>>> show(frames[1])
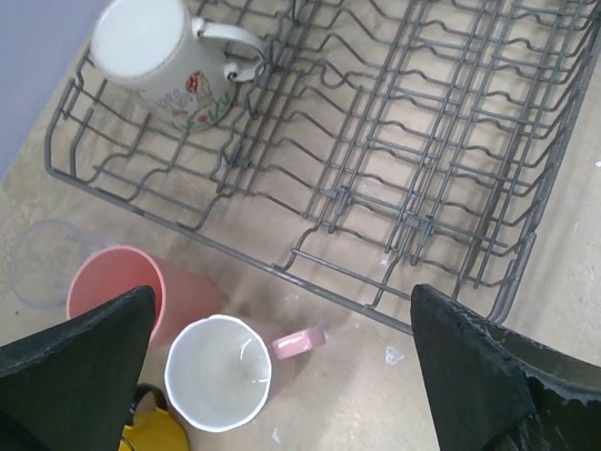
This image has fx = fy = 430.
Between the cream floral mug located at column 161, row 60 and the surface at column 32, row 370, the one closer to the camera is the surface at column 32, row 370.
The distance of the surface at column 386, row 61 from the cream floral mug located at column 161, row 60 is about 22cm.
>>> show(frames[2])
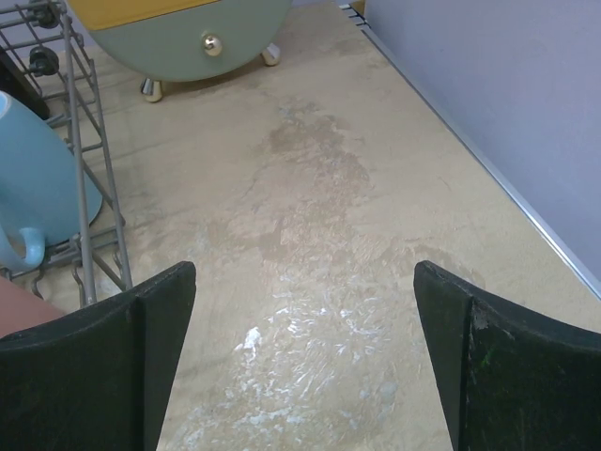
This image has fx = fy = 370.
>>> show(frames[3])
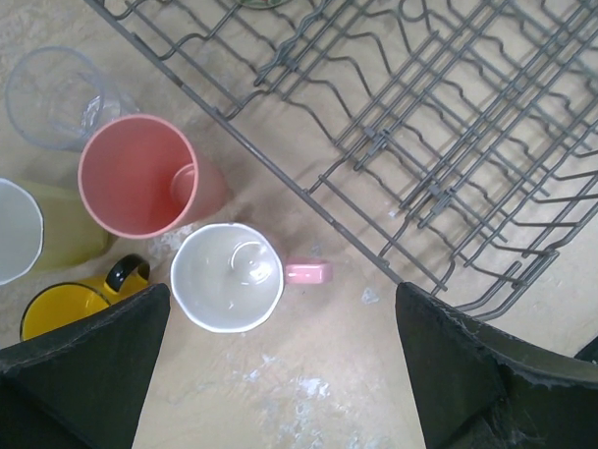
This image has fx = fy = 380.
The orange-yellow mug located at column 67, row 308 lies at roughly 36cm from the camera.
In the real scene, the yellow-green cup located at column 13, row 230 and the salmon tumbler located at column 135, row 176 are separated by 11cm, point to point.
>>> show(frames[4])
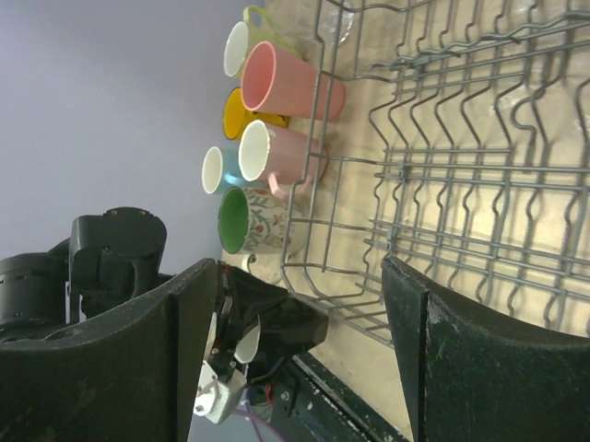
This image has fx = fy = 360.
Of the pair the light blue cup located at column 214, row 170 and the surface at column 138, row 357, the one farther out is the light blue cup located at column 214, row 170.
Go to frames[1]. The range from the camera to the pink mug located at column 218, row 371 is 39cm.
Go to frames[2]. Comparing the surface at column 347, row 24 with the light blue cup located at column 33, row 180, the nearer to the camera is the light blue cup located at column 33, row 180.
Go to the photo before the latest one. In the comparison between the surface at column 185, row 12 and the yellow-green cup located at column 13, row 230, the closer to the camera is the yellow-green cup located at column 13, row 230.
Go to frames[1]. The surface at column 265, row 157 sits 46cm from the camera.
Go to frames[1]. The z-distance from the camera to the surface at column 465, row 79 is 43cm.
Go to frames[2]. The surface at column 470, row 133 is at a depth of 42cm.
